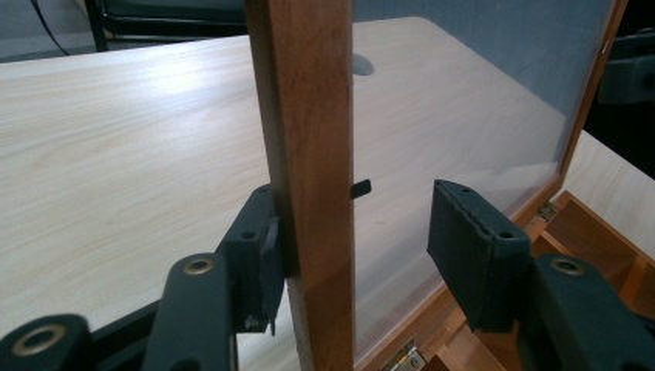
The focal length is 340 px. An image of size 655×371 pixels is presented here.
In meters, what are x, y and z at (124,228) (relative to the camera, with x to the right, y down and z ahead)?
(-0.126, 0.026, 0.207)

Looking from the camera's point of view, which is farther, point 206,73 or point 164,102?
point 206,73

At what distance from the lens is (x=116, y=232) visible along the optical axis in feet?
0.67

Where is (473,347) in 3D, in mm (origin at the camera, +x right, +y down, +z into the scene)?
(96, 107, 221)

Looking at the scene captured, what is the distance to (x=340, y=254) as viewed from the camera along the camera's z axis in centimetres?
8.4

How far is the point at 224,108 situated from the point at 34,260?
174 millimetres

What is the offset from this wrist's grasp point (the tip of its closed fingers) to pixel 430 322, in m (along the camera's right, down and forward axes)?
(0.041, 0.060, 0.053)

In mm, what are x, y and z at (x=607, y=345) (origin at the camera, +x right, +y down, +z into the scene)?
(39, 22, 47)

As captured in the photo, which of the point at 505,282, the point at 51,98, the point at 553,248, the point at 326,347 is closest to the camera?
the point at 505,282

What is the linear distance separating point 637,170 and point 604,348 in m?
0.54

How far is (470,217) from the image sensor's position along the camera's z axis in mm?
77

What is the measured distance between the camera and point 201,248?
21.2cm

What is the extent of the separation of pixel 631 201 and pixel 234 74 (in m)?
0.47

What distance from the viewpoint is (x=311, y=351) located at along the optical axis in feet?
0.30

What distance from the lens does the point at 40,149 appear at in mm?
225

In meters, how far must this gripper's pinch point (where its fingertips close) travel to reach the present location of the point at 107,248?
0.17

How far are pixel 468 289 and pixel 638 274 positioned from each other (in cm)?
24.1

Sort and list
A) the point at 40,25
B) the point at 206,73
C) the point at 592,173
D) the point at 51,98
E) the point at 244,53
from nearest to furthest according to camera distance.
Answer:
the point at 51,98 → the point at 206,73 → the point at 244,53 → the point at 592,173 → the point at 40,25

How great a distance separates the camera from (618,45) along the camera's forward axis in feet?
0.74

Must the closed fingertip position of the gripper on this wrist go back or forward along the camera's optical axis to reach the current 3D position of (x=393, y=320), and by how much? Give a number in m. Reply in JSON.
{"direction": "forward", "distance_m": 0.033}

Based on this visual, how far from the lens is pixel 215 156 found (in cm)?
26.2

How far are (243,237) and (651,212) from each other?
0.50 metres

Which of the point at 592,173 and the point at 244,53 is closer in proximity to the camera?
the point at 244,53

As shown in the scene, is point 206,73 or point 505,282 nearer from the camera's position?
point 505,282

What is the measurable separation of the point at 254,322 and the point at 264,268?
1.3 cm

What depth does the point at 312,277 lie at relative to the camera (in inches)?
3.21

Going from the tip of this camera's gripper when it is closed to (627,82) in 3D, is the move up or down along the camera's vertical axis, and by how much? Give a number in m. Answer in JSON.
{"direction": "up", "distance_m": 0.063}
